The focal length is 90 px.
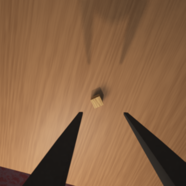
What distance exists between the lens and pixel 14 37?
0.209m

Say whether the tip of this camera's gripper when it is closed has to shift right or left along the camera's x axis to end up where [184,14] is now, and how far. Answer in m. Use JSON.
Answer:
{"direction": "right", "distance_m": 0.173}

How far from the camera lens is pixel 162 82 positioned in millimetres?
224

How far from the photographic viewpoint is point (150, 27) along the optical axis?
0.197 m

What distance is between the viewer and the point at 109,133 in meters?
0.260

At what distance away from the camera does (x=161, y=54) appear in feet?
0.686

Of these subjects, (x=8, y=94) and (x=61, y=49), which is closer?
(x=61, y=49)

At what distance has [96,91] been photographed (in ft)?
0.764

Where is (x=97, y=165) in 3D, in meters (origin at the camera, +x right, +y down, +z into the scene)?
(0.015, 0.226, 0.288)

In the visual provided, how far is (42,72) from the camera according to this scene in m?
0.226

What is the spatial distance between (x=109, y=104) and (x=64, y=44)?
0.180 metres

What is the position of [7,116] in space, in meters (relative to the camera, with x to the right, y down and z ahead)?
(-0.236, 0.066, 0.256)

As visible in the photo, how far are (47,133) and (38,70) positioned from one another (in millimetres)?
177

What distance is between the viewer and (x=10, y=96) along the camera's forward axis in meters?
0.242

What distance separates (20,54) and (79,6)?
0.549ft

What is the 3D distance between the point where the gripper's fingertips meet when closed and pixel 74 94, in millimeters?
115

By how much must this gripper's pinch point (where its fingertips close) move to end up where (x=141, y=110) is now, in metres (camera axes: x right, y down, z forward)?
(0.111, 0.015, 0.099)

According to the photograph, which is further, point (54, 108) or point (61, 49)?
point (54, 108)

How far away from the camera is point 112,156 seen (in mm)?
278

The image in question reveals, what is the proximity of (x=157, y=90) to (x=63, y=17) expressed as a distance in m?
0.272

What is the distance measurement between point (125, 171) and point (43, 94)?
339 mm

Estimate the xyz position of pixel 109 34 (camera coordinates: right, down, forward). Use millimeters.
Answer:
(35, -129, 202)

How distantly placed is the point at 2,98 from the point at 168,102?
0.429 meters

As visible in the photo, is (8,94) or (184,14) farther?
(8,94)
